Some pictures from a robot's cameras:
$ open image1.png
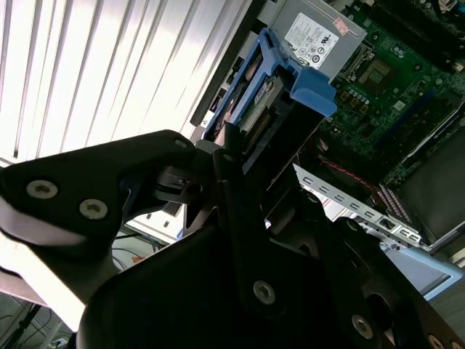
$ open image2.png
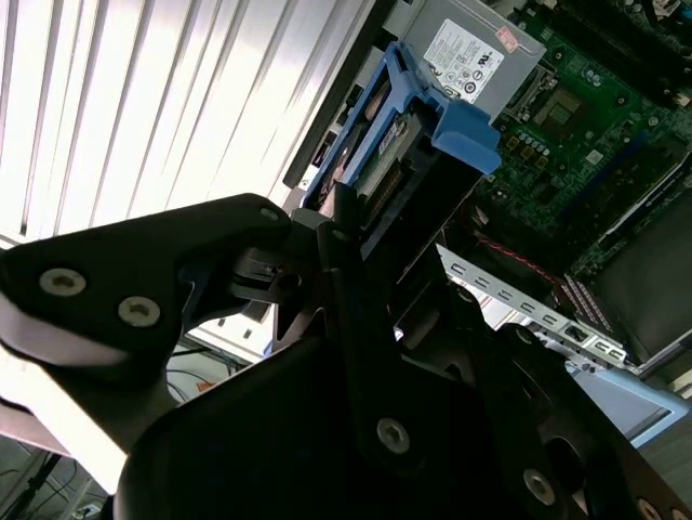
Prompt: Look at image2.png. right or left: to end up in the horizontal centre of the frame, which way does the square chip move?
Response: left

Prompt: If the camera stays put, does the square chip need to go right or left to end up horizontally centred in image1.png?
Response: left

